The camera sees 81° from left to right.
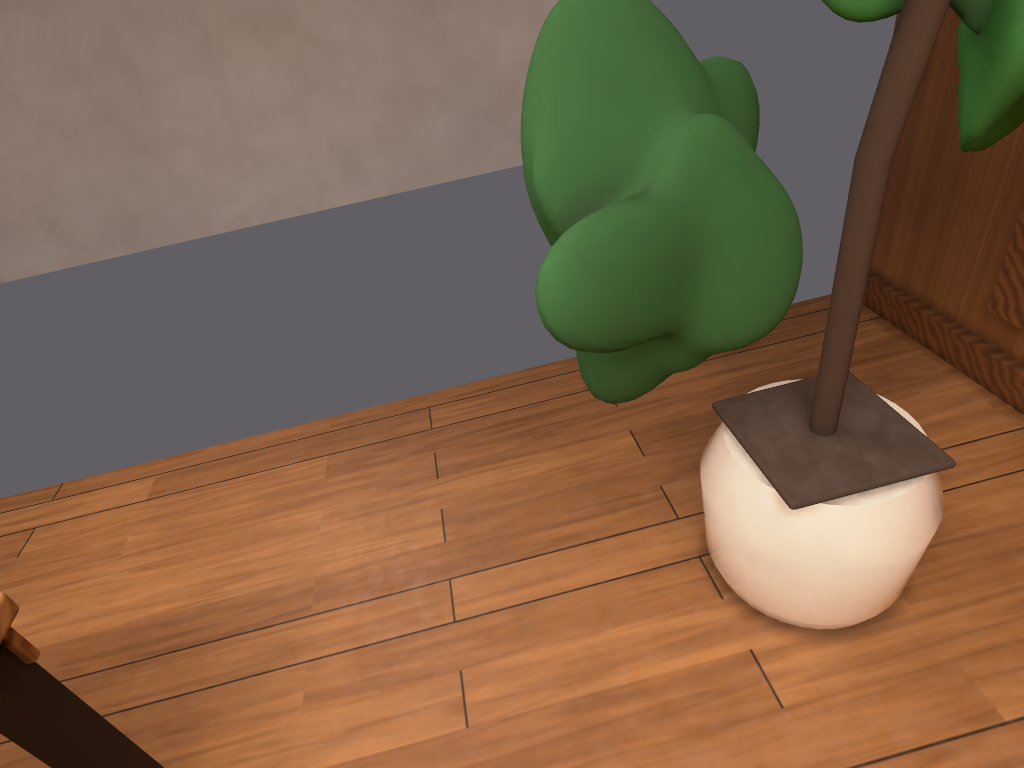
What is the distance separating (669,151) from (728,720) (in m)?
1.209

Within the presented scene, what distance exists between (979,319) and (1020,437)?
1.406ft

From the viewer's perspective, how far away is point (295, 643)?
164.1cm

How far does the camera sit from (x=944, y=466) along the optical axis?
3.968 feet

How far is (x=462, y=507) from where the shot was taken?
6.369 ft

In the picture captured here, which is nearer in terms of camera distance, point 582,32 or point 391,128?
point 582,32

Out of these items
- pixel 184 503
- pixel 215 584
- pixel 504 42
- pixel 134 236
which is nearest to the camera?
pixel 215 584

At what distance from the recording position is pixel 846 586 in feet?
4.188

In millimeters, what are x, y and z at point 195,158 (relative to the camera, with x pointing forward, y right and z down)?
(4344, -2306, -1643)

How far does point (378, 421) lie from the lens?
238.6 cm

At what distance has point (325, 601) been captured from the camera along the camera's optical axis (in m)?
1.735

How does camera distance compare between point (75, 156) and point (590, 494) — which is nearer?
point (590, 494)

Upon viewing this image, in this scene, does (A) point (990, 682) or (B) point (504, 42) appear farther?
(B) point (504, 42)

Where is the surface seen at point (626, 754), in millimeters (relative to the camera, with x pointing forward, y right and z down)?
(1289, 247, 801)

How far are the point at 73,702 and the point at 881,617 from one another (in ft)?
5.556

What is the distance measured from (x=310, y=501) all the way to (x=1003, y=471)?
7.056ft

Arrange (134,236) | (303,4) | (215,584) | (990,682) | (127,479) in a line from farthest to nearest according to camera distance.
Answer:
1. (134,236)
2. (303,4)
3. (127,479)
4. (215,584)
5. (990,682)

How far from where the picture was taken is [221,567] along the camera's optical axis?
1.906 m

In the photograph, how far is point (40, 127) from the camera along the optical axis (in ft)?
13.336

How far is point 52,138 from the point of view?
13.494 feet

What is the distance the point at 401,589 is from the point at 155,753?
2.256 ft

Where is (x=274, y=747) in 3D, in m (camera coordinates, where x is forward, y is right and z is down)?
(1.424, -0.567, 0.868)

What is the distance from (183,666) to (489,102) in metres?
4.134
